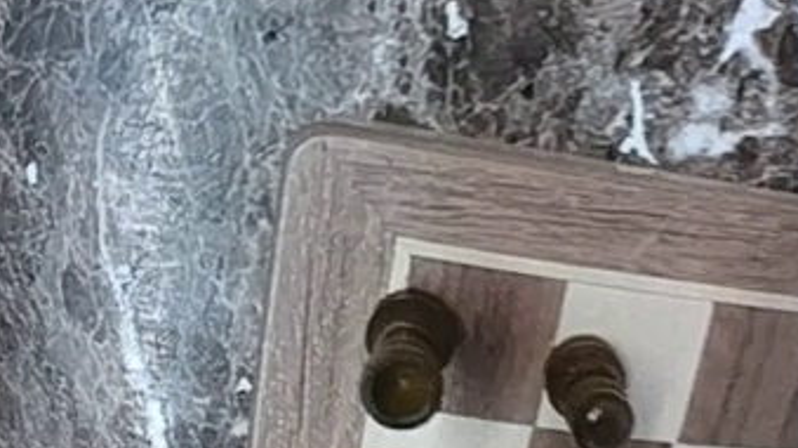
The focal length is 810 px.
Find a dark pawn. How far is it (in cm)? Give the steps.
Location: (396, 338)
Opposite edges: (368, 347), (444, 372)
Size in the image = sqrt((444 - 368)**2 + (372 - 347)**2) = 80 px
Actual size ~ 1.3 cm
Depth = focal length * actual size / size in the image = 810 * 1.3 / 80 = 13.2 cm
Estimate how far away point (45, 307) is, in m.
0.18
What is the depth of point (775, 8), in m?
0.17
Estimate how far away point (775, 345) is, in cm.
14.5
